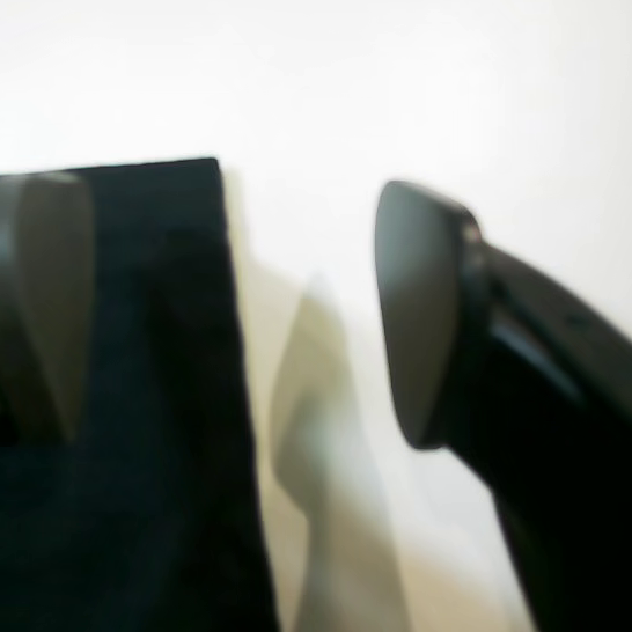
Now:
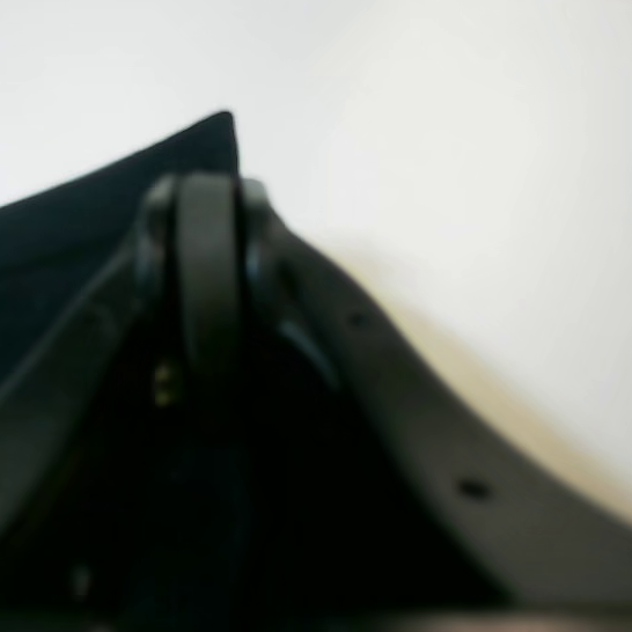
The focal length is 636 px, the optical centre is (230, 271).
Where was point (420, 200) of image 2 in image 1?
[321, 95]
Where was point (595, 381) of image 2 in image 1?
hidden
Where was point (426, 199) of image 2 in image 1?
[328, 93]
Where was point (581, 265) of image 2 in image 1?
[505, 158]
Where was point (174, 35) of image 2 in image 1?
out of view
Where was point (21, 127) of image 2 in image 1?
out of view
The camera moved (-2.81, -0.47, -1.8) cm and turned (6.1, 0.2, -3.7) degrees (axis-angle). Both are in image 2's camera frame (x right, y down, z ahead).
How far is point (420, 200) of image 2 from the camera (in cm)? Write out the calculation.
Match in image 1: (321, 95)
Lens distortion: small
Corrected for the turn = (321, 95) rotated by (-6.1, -0.2, 3.7) degrees = (325, 172)
Disparity in x = 325 - 420 = -95 px
Pixels from centre = 325 - 230 = 95 px
Depth = (focal length × move right - pixels from centre × move ahead) / disparity = (636 × (-2.81) - 95 × (-1.8)) / (-95) = (-1787.16 - (-171)) / (-95) = -1616.16 / (-95) = 17.0 cm
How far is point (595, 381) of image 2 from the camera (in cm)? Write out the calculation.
Match in image 1: hidden, so can't triangulate
Estimated depth ≈ 15.6 cm
